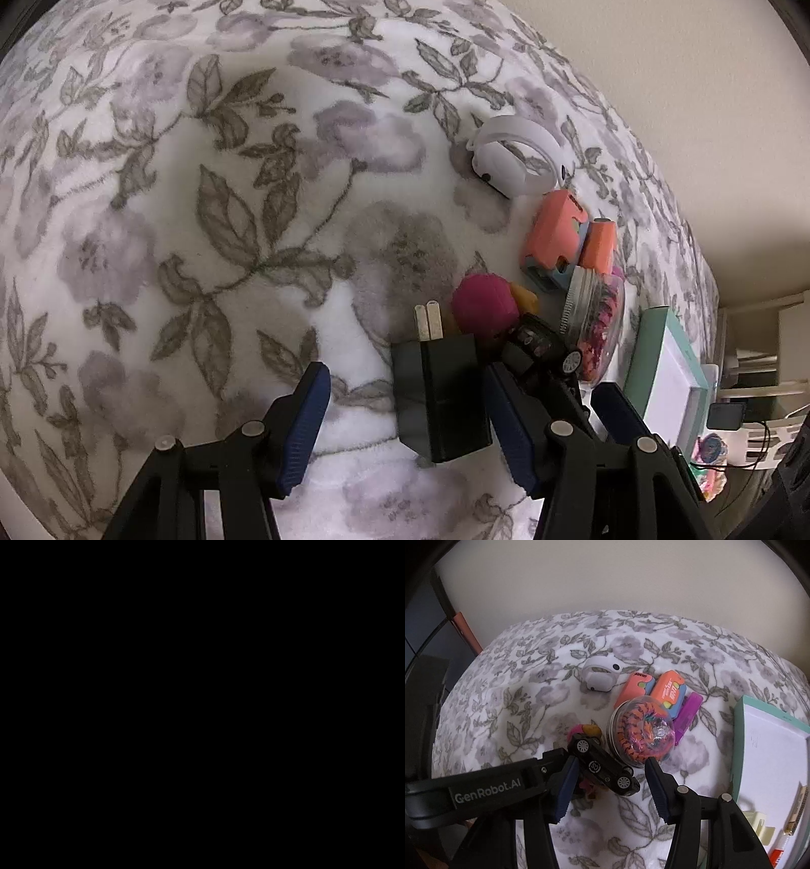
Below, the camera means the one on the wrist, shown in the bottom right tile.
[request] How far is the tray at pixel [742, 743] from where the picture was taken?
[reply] About 13cm.
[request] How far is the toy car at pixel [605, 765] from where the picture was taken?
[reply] About 12cm.
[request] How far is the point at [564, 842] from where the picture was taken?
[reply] About 13cm.
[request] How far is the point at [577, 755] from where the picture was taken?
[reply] About 12cm.
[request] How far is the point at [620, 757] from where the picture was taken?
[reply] About 13cm.
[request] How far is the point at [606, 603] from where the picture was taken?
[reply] About 38cm.
